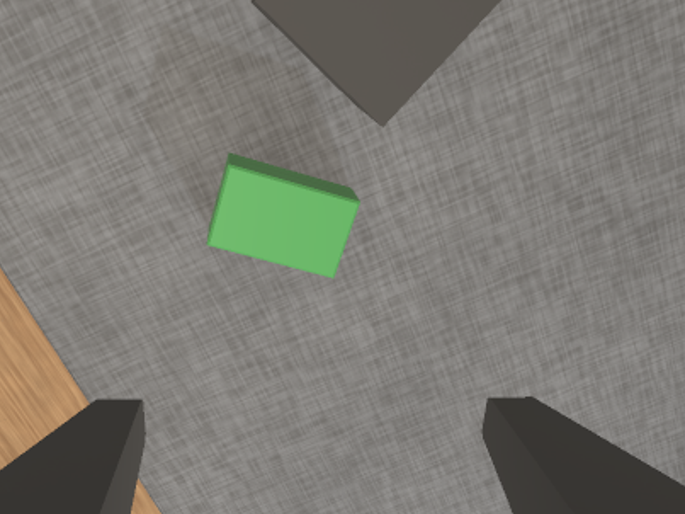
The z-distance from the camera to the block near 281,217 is 11 inches.
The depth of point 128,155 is 12 inches.
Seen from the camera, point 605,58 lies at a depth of 12 inches.
